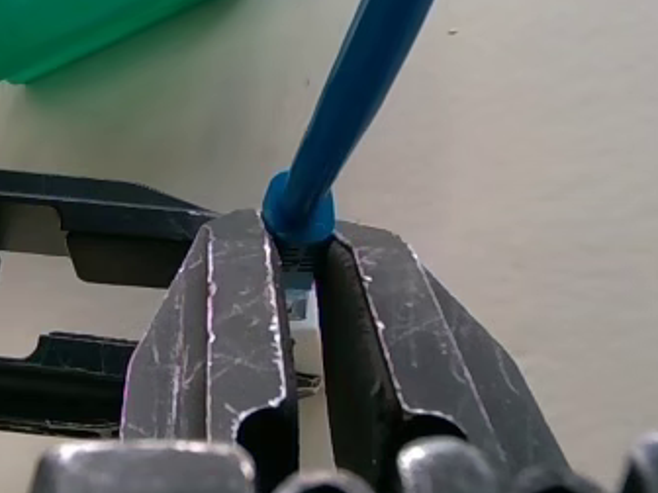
Q1. What is the distance between the camera and the spot at pixel column 75, row 169 (cm)? Round it.
A1. 23 centimeters

Q2. depth of the spot at pixel column 81, row 182 relative to the spot at pixel column 183, row 400, how much more
Give it in cm. Round it.
A2. 8 centimeters

Q3. How far away from the viewer does the spot at pixel column 516, row 454 sit (cm)? Round it.
A3. 6 centimeters

Q4. I'd like to know the distance between the spot at pixel column 81, row 182 and the spot at pixel column 516, row 454. Give it in cm. Round it.
A4. 11 centimeters

Q5. Quick one: the spot at pixel column 167, row 480 or the spot at pixel column 400, row 57, which is farther out from the camera?
A5. the spot at pixel column 400, row 57

Q6. Camera-to-spot at pixel column 169, row 484 range (cm)? Round it.
A6. 5 centimeters

